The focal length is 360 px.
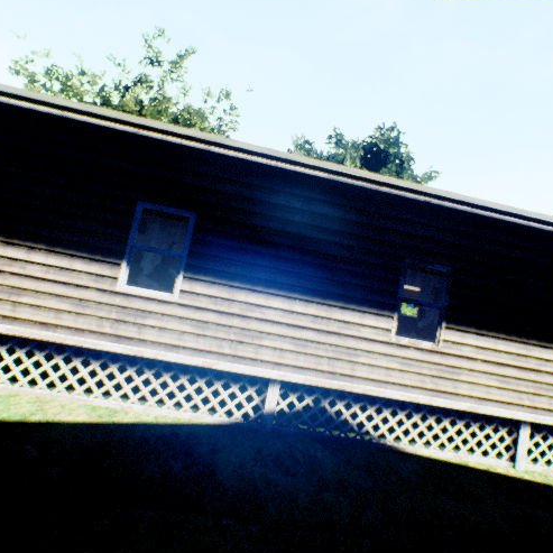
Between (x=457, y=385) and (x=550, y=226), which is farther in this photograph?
(x=457, y=385)

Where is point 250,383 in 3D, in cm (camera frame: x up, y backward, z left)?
(-190, -669, 46)

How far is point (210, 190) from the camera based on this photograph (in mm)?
6386

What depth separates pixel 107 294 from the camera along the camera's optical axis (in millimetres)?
6259

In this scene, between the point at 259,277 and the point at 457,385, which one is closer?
the point at 259,277

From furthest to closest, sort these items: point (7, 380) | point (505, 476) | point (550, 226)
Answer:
point (505, 476), point (7, 380), point (550, 226)

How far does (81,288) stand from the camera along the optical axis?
6.21m

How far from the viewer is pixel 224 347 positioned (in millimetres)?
6519

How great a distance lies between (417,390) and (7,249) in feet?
25.2

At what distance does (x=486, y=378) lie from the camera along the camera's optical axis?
711 cm

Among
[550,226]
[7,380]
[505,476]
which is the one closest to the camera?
[550,226]

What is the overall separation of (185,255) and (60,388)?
304cm

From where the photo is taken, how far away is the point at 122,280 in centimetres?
630

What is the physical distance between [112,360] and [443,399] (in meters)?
6.06

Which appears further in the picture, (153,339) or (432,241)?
(432,241)

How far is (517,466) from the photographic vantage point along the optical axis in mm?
7233

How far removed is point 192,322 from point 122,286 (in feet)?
4.44

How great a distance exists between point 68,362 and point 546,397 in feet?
32.4

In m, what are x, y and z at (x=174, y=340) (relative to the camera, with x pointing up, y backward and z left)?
(-1.09, -6.41, 1.77)

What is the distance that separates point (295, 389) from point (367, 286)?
232cm

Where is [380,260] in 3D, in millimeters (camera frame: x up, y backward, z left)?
(315, -6792, -1987)

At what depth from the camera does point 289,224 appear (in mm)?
6572

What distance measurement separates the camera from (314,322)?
6688mm
